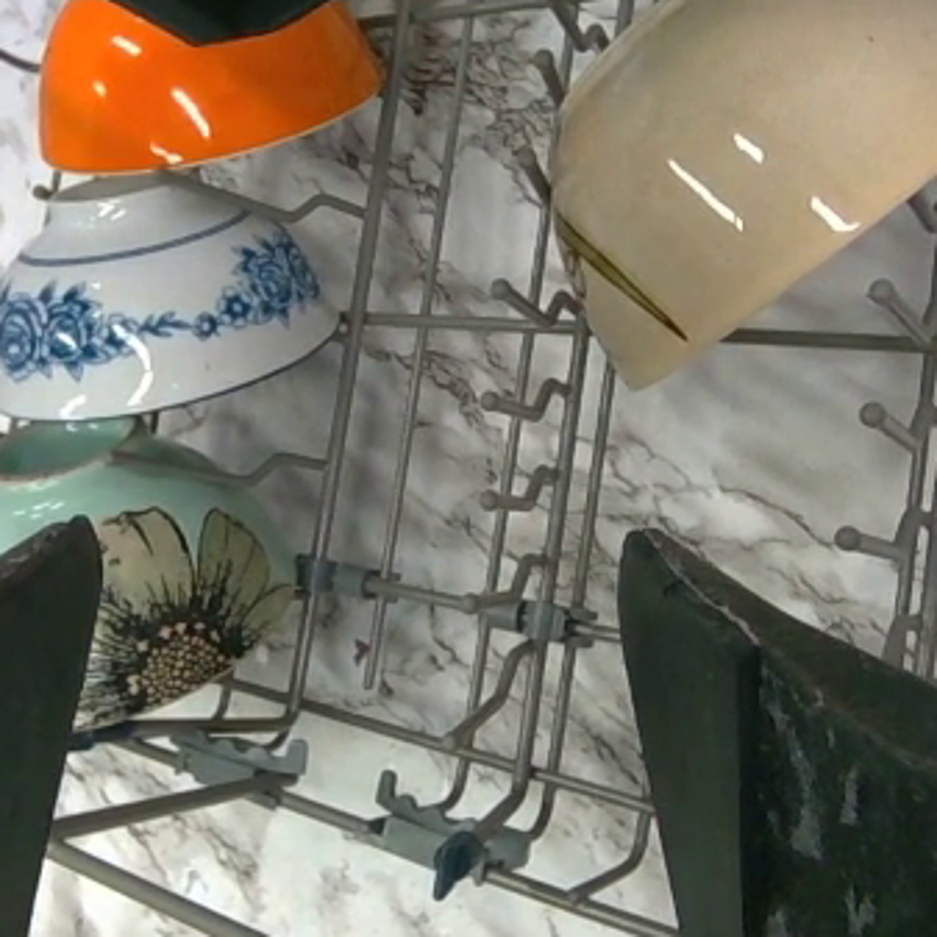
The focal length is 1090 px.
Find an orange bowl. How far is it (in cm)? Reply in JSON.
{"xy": [137, 98], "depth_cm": 32.3}
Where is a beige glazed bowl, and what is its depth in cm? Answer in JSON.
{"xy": [785, 98], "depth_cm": 20.7}
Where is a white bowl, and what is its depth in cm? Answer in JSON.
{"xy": [154, 293], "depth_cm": 31.3}
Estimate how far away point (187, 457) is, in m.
0.34
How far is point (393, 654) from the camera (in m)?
0.39
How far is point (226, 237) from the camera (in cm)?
32.9
